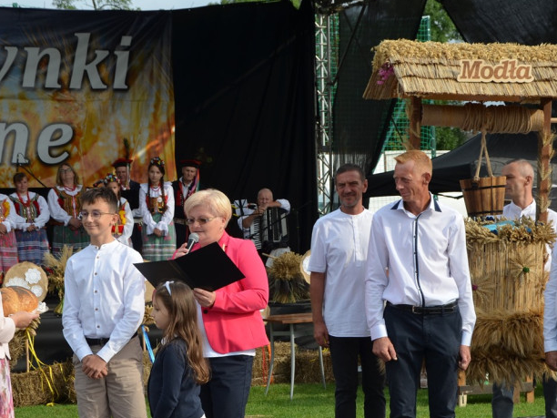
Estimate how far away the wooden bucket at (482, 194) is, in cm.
623.0
